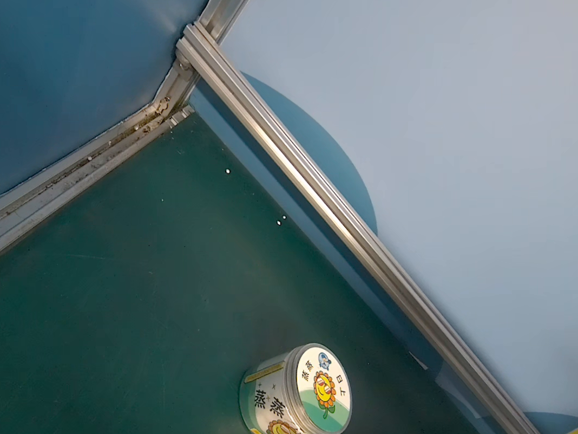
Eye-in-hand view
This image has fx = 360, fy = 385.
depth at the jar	316 mm
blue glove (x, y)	not in this picture
